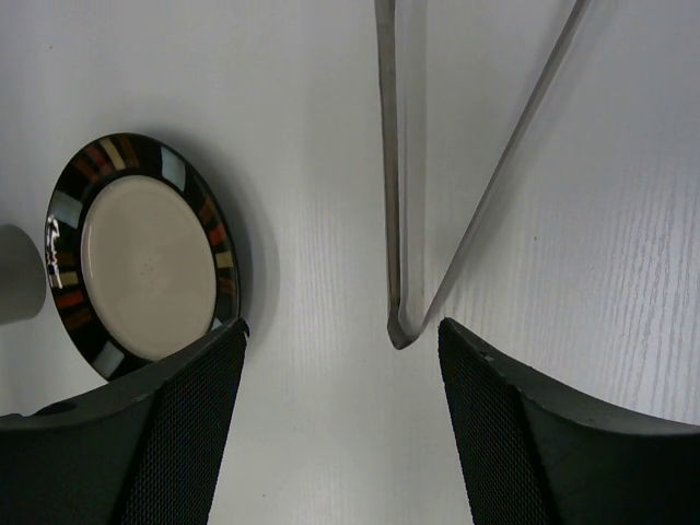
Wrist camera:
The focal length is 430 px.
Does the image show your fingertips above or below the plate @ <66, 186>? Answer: below
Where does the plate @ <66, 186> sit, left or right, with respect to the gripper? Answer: left
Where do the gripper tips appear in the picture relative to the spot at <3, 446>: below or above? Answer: above
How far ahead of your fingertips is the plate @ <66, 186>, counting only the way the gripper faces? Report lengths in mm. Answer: 210 millimetres
